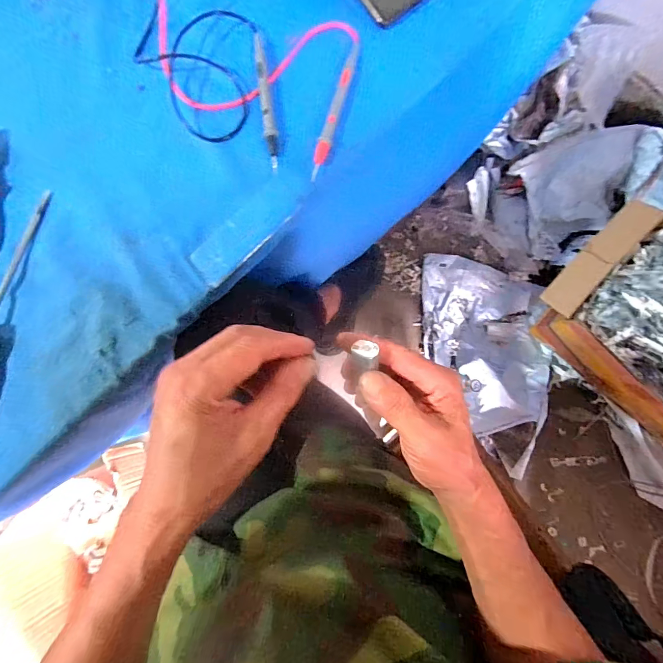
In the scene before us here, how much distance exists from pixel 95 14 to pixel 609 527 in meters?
1.24

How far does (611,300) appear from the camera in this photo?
74.1cm

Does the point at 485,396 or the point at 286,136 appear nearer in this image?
the point at 286,136

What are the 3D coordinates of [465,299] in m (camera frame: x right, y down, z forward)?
(0.332, -0.079, 0.966)

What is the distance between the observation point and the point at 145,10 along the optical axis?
41.5 cm

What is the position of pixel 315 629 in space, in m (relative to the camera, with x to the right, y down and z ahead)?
(-0.012, 0.222, 0.290)

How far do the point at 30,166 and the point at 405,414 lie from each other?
0.45m

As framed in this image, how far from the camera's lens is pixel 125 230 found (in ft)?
1.26

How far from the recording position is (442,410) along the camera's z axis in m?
0.29

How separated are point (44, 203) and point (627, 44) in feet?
2.86

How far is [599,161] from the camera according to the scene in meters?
0.79

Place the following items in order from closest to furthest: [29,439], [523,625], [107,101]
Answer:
[523,625], [29,439], [107,101]

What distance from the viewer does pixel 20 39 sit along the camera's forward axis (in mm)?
430

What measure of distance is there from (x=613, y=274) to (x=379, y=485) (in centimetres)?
66.4

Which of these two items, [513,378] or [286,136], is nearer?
[286,136]

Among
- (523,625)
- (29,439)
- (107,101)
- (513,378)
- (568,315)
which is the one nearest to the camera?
(523,625)

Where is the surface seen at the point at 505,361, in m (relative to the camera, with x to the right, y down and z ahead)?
(0.398, 0.068, 0.891)

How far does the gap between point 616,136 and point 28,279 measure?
38.55 inches

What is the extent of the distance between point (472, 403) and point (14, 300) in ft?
2.79

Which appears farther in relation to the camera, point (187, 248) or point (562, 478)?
point (562, 478)

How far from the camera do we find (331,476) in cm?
40.2

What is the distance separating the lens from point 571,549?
85.9 cm

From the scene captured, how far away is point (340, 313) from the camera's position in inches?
32.64
